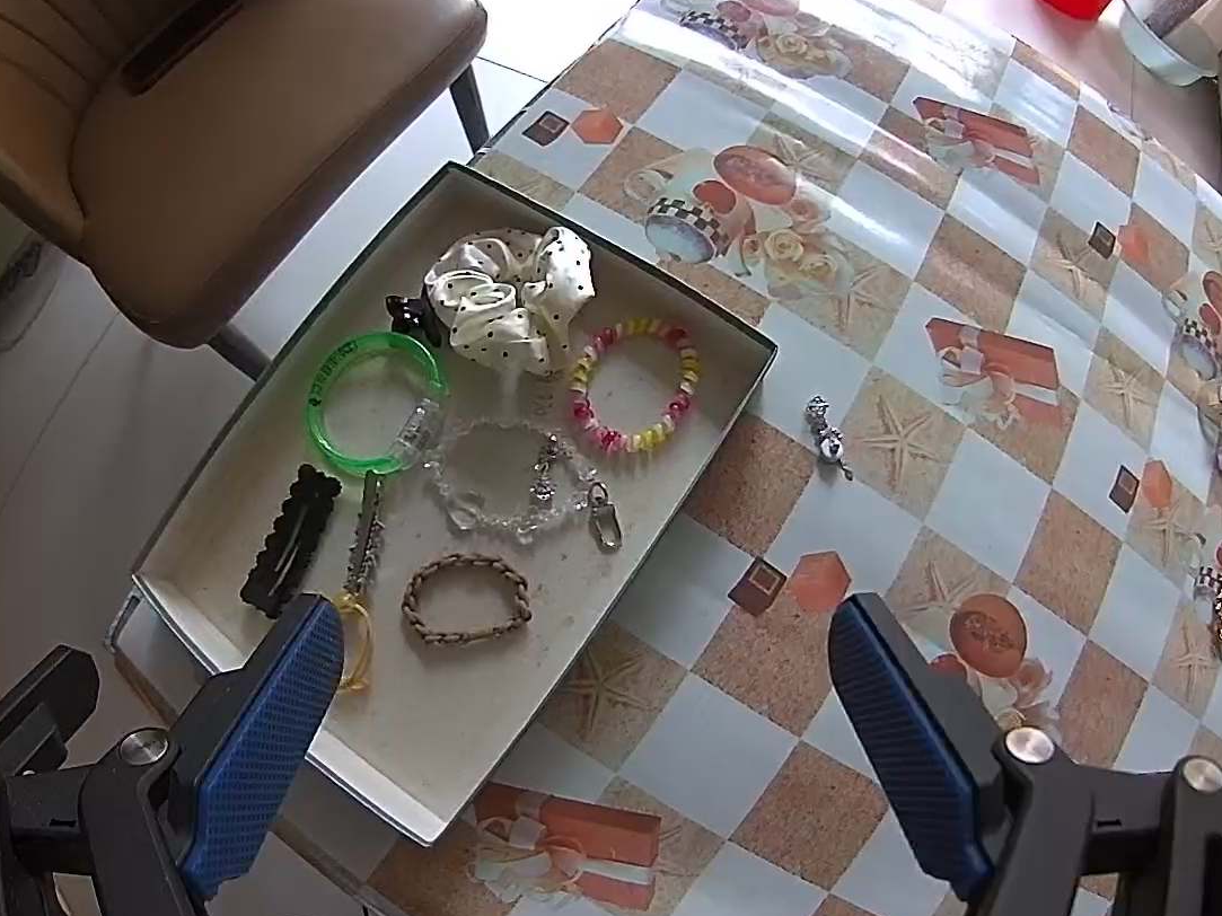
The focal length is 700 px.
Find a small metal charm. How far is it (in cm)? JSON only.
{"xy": [829, 446], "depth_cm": 34.8}
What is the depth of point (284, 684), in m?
0.095
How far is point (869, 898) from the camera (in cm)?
27.8
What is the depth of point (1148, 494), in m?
0.332
